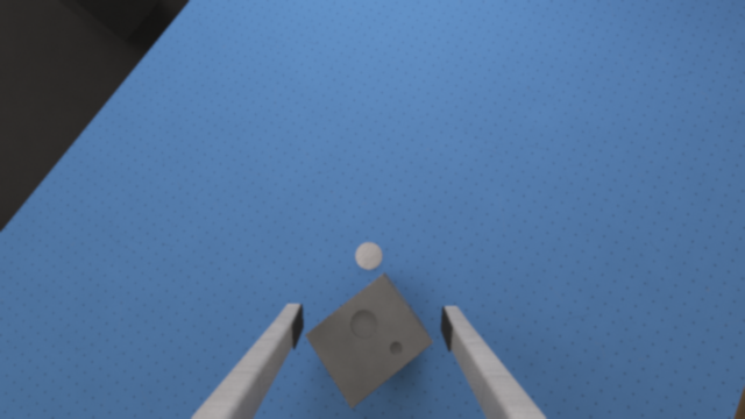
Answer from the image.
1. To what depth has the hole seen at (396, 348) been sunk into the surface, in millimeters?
4 mm
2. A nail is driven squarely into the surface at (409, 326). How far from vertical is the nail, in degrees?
0 degrees
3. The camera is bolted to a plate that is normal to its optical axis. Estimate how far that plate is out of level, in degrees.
12 degrees
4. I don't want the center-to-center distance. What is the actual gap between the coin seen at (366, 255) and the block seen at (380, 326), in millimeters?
8 mm
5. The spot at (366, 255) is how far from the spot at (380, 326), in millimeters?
83 mm
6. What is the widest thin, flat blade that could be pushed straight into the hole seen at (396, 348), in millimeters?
8 mm
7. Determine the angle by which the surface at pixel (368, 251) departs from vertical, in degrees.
90 degrees
